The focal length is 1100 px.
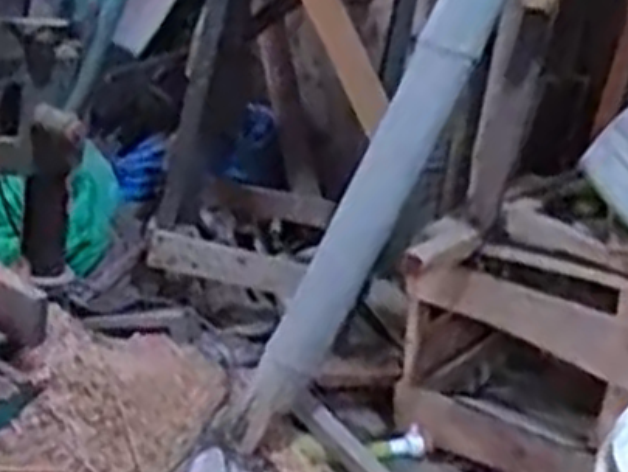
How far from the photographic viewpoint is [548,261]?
1524 millimetres

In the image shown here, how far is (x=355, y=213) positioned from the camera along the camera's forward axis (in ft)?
4.899

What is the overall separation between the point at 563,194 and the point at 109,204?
798mm

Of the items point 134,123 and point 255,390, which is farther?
point 134,123

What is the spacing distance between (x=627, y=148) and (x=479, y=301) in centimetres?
28.6

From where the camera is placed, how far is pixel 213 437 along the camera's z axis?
1547mm

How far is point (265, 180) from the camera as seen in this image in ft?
7.299

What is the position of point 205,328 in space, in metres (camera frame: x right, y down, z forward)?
(-0.190, 0.161, 1.901)

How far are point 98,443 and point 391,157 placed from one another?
56.3cm

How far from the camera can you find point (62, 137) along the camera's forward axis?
149.8cm

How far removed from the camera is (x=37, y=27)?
1394mm

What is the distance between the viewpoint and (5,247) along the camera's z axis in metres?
1.858

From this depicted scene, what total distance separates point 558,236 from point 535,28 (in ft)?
0.914

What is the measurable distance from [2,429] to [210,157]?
2.745 ft

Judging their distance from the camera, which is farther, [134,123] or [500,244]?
[134,123]

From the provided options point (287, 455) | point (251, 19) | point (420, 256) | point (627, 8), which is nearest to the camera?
point (420, 256)

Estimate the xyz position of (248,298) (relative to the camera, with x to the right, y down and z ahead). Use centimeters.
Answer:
(-11.7, 11.3, 196.5)

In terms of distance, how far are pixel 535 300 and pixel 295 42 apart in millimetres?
979

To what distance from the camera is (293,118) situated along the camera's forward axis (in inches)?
88.09

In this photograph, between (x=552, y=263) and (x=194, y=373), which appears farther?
(x=194, y=373)

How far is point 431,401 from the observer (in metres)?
1.704

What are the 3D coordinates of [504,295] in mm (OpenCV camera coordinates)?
(266, 85, 1561)

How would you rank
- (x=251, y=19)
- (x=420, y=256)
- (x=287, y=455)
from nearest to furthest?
(x=420, y=256) < (x=287, y=455) < (x=251, y=19)
